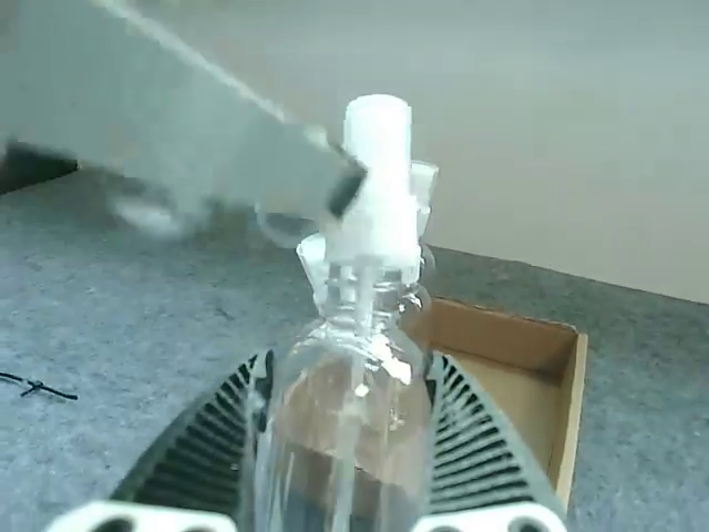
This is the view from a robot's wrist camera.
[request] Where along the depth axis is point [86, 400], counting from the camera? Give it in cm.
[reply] Approx. 32.3 centimeters.
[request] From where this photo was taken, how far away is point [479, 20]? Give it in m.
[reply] Approx. 0.406 meters.
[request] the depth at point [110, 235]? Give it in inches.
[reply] Approx. 20.9 inches.
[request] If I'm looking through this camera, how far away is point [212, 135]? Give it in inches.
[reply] Approx. 3.0 inches.
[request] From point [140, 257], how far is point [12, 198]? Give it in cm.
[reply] Approx. 25.9 centimeters.
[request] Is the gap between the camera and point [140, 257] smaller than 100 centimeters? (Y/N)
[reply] Y.
